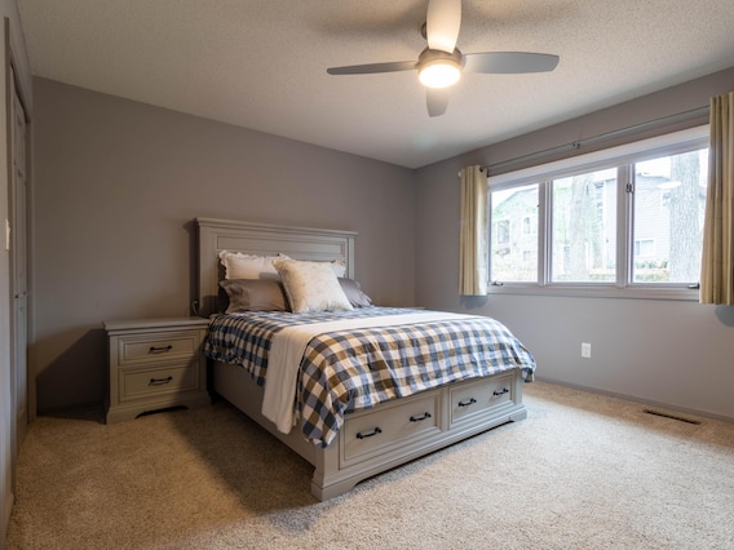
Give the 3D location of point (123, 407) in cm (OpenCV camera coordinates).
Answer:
(-163, 89, 264)

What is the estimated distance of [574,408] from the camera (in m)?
2.78

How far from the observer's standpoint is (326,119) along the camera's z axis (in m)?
3.37

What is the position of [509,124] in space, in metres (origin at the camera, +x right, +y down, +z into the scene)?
(1.30, -1.36, 3.45)

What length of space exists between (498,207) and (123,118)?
346cm

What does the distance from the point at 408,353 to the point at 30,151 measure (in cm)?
289

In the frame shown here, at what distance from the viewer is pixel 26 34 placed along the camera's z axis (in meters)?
2.29

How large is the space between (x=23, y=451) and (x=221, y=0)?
2.61 m

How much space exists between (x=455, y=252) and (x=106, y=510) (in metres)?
3.63

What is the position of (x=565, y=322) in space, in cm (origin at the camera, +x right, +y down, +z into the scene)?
(178, 42, 338)

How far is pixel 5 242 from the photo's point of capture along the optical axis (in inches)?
61.6

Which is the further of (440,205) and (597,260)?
(440,205)

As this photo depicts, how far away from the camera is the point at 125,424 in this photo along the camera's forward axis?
2594 mm

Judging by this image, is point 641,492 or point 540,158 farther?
point 540,158

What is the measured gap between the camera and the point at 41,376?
279 cm

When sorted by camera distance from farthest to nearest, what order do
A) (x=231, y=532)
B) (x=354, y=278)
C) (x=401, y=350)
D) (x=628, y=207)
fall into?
(x=354, y=278) > (x=628, y=207) > (x=401, y=350) > (x=231, y=532)

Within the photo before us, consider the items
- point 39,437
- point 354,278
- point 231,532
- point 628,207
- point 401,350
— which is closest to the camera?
point 231,532

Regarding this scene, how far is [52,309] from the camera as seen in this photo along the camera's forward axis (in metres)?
2.81

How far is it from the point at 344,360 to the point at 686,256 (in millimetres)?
2653

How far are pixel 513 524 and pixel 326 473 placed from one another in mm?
792

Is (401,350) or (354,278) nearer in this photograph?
(401,350)

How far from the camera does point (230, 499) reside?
1.71 meters

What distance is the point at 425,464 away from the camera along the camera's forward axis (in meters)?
2.01
